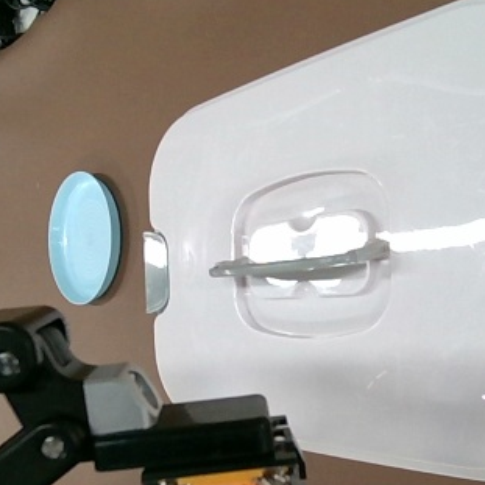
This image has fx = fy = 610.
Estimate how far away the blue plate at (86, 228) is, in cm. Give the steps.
Physical span ≈ 18.0 cm
Edge pixels: (84, 172), (84, 303)
Span in the image = 303 − 172 = 131 px
Distance = focal length × physical span / span in the image = 610 × 18.0 / 131 = 83.8 cm
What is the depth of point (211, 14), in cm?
65.5
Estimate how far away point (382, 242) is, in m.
0.33
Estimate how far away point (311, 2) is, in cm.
55.7
